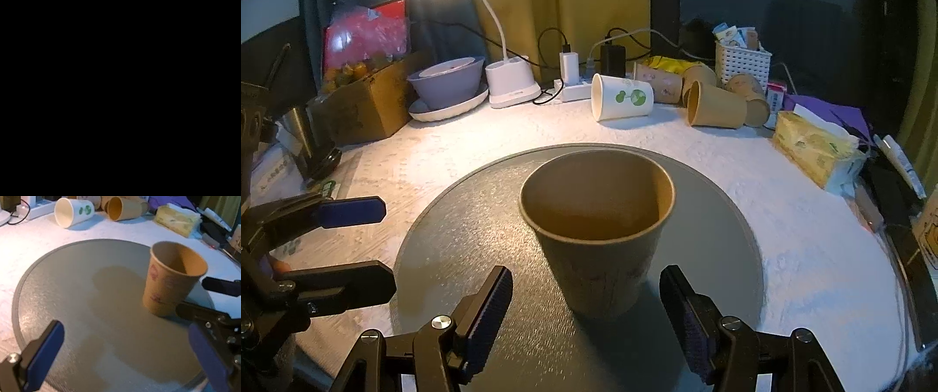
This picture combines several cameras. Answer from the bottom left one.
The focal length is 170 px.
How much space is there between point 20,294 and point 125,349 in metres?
0.158

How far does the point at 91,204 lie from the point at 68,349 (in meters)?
0.349

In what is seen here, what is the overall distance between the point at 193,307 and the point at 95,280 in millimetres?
155

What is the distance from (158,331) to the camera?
0.705 ft

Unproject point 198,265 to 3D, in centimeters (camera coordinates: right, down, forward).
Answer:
(10.0, -3.5, 20.2)

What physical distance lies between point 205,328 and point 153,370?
0.099 meters

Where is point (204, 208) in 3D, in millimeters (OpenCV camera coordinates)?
(577, -572, 970)

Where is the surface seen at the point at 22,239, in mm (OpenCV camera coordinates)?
(-204, -108, 304)

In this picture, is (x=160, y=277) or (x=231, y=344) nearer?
(x=231, y=344)

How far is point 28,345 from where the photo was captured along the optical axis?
86 millimetres

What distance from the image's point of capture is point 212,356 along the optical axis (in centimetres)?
8.2

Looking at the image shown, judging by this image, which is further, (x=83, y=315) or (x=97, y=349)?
(x=83, y=315)

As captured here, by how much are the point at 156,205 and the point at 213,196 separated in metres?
0.690

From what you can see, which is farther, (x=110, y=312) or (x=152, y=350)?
(x=110, y=312)

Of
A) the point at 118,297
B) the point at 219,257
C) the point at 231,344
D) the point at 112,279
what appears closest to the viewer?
the point at 231,344

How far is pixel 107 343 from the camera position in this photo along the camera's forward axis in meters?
0.192

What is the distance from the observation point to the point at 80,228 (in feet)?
1.238

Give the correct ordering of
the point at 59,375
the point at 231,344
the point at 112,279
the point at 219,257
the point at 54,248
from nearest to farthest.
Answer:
the point at 231,344 → the point at 59,375 → the point at 112,279 → the point at 54,248 → the point at 219,257

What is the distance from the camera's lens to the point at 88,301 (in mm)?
230

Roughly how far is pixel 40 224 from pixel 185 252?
33.8cm

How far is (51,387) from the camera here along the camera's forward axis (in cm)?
14.4

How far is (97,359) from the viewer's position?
0.576 ft

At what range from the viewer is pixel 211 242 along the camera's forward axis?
42.8 centimetres
